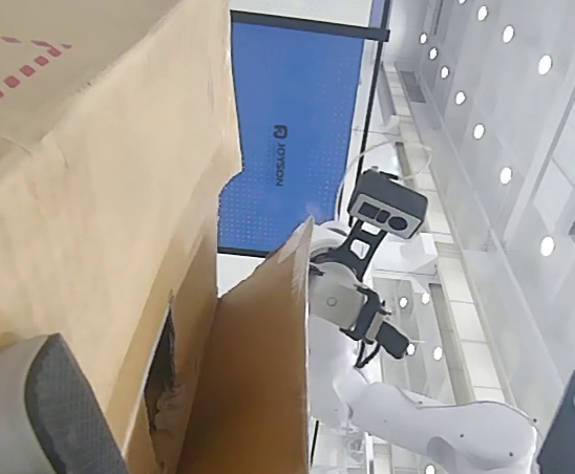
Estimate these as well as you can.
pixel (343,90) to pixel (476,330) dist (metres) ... 4.5
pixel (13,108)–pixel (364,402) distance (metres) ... 0.7
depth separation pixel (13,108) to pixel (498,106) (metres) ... 6.8
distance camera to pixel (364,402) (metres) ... 0.7
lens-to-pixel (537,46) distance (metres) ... 6.3
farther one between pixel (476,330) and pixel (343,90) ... pixel (476,330)
